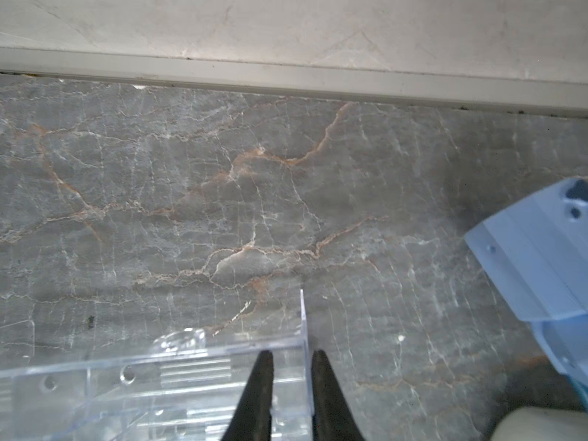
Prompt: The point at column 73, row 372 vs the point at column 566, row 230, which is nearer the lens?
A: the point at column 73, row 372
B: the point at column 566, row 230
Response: B

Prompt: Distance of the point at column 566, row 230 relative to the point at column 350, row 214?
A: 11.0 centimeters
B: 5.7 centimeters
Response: A

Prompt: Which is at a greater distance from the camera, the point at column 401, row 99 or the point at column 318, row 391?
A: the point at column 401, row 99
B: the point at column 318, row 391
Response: A

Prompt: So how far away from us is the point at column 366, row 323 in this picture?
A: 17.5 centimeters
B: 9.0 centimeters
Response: A

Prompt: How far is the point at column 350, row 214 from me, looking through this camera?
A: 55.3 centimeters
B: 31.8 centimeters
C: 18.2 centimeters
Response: C

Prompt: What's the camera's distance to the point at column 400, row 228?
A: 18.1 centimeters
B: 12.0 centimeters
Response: A

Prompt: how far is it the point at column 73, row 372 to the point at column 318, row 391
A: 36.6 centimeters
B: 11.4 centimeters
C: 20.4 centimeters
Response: C

